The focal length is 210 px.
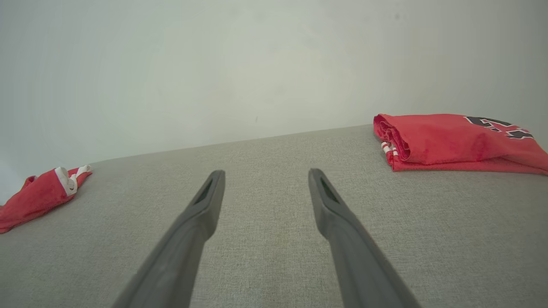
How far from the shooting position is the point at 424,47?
0.506m

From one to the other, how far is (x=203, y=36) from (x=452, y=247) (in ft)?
2.150

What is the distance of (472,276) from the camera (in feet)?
0.561

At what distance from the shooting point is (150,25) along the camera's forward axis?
0.545 meters

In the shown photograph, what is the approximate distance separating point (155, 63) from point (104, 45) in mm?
155

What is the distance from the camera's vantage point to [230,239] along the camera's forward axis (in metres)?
0.244

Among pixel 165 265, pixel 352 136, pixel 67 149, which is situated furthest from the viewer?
pixel 67 149

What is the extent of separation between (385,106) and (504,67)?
0.995 ft

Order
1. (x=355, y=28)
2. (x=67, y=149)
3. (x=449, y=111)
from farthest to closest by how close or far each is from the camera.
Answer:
1. (x=67, y=149)
2. (x=449, y=111)
3. (x=355, y=28)

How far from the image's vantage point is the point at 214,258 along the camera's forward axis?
22.9cm

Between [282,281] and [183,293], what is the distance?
0.158 meters

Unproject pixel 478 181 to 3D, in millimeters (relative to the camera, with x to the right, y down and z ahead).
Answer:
(258, 16, 254)

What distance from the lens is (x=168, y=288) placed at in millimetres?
56

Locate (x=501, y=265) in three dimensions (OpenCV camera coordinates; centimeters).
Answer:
(20.2, 8.6, 17.2)

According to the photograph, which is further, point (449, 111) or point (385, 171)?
point (449, 111)

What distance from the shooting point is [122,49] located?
0.581m

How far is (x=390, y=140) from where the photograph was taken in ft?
1.091

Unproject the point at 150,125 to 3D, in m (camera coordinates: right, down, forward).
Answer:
(-0.406, -0.141, 0.687)

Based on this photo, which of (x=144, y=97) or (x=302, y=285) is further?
(x=144, y=97)

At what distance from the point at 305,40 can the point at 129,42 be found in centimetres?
48.4

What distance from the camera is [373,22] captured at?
1.622ft

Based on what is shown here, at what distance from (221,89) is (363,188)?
0.497 meters

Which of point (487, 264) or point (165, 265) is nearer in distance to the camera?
point (165, 265)
